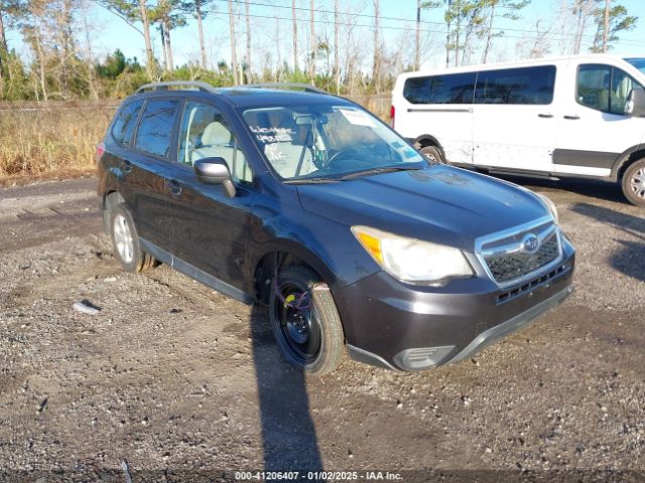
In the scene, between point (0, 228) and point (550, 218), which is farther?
point (0, 228)

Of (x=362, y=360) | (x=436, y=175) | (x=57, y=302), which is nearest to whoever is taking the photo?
(x=362, y=360)

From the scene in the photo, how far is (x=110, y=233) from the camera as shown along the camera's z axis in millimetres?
5363

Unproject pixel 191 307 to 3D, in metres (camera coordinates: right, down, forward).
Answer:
(-1.13, 0.57, 4.37)

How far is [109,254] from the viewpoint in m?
5.91

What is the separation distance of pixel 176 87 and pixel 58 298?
7.33 ft

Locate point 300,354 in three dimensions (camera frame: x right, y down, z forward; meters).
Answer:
(-0.14, 0.74, 3.28)

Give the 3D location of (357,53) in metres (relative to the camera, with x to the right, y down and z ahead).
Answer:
(2.20, -11.91, 31.86)

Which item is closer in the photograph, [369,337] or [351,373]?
[369,337]

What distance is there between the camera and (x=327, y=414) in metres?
2.90

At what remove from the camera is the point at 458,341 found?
8.82 feet

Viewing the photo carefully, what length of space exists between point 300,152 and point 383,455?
209 centimetres

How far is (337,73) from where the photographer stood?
101ft

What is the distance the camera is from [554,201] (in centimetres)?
800

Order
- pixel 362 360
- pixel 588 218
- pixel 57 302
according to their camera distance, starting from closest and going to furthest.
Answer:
pixel 362 360
pixel 57 302
pixel 588 218

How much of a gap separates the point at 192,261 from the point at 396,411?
2.04 m

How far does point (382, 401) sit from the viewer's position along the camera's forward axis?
3008mm

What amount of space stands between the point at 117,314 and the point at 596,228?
223 inches

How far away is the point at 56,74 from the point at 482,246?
28.7m

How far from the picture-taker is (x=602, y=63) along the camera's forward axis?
7.45 m

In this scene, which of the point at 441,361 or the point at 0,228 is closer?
the point at 441,361

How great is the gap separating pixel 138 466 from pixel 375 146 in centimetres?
278

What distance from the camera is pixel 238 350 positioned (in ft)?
11.9
